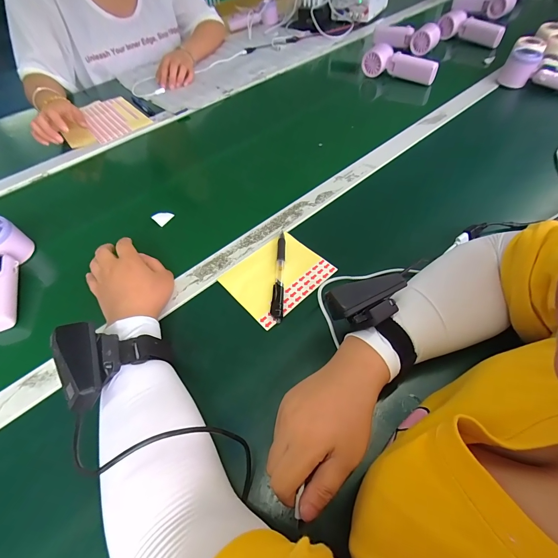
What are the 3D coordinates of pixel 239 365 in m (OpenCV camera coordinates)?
(-0.044, 0.094, 0.324)

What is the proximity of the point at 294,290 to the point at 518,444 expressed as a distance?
243 millimetres

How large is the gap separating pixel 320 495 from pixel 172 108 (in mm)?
776

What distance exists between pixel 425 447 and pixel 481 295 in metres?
0.154

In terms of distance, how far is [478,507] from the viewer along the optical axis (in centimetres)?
15.4

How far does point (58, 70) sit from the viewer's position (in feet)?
2.488

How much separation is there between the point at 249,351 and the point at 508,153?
0.614m

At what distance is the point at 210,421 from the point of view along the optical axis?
284mm

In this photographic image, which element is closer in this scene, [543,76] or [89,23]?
[543,76]

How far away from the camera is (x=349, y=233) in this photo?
26.42 inches

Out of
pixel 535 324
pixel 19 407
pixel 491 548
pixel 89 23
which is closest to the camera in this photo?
pixel 491 548

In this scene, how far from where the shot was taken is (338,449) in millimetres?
223

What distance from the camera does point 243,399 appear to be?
11.91 inches

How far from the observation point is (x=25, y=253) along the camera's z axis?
0.429 meters

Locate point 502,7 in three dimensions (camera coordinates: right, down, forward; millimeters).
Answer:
(598, -727, 792)

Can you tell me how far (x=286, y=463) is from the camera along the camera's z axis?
0.222 metres

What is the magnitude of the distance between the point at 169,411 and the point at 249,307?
14.4 cm

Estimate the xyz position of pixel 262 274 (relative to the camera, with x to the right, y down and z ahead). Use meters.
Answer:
(-0.021, -0.006, 0.383)

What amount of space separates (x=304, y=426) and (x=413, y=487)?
0.259 feet

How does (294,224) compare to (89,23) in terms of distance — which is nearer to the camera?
(294,224)

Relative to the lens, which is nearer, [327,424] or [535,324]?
[327,424]

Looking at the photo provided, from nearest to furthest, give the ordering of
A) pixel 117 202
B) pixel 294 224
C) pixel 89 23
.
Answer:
pixel 294 224, pixel 89 23, pixel 117 202

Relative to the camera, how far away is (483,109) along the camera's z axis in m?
0.587
